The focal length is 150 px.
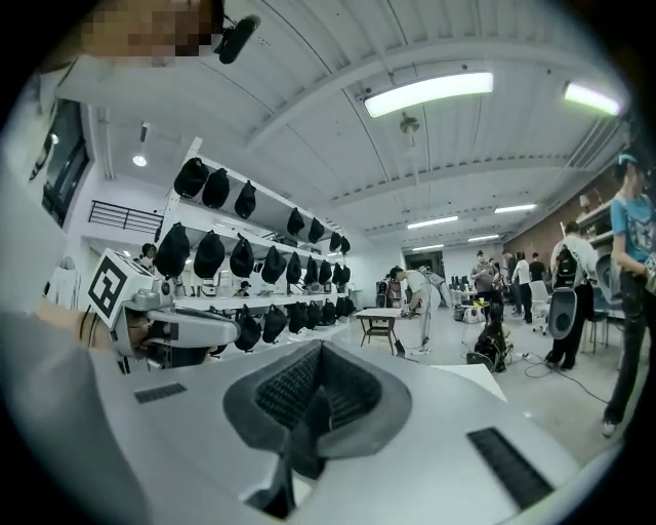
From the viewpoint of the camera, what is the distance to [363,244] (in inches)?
198.51

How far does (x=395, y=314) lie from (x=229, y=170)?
266.4cm

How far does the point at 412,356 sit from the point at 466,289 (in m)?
3.107

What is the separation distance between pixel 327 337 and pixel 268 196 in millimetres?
1425

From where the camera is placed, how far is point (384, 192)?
2.525 metres

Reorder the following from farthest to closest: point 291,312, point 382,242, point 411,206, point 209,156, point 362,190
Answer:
1. point 382,242
2. point 411,206
3. point 362,190
4. point 209,156
5. point 291,312

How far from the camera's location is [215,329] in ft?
0.443

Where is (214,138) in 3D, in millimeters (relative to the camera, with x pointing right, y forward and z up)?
(-1369, 1351, 1561)

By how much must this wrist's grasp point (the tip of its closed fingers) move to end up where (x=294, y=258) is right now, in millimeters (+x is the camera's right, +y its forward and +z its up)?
(-251, 1169, 106)

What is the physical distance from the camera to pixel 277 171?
219.3 cm

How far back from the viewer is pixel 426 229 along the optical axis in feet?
14.215

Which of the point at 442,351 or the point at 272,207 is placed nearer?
the point at 272,207

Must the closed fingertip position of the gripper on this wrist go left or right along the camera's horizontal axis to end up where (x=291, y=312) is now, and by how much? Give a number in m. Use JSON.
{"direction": "left", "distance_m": 0.265}

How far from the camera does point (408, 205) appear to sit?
324.6 cm

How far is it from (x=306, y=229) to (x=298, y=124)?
1.277 metres

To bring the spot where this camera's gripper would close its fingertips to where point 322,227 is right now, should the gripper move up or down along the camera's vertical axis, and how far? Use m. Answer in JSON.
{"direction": "up", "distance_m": 0.447}

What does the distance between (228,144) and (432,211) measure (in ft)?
14.669

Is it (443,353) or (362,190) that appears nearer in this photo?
(443,353)

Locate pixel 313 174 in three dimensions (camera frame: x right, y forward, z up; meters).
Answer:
(-0.209, 2.358, 1.502)

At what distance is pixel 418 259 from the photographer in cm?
496.3

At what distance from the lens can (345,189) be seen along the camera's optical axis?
108.63 inches

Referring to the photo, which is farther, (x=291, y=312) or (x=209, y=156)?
(x=209, y=156)

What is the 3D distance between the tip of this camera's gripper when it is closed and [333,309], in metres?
1.550

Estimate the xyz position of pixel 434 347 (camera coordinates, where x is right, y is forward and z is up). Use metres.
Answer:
(1.888, 2.201, -1.426)

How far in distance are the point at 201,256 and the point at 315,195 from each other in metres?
2.676

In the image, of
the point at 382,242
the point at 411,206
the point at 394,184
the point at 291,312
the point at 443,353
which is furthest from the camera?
the point at 382,242

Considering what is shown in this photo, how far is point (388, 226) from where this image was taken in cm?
441.5
